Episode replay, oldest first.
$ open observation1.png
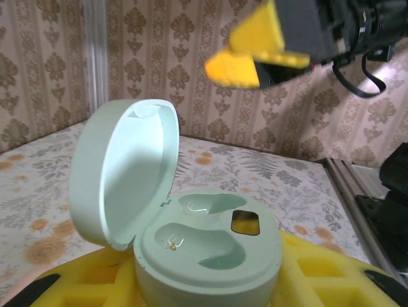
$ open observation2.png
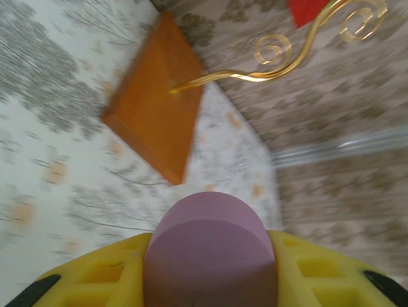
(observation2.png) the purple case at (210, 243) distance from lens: 0.067 m
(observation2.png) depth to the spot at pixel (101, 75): 0.236 m
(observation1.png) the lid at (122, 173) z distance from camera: 0.075 m
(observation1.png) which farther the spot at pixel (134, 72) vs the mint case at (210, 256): The spot at pixel (134, 72)
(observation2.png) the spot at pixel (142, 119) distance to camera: 0.251 m
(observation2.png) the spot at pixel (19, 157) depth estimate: 0.160 m
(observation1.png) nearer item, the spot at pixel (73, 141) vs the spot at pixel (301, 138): The spot at pixel (73, 141)
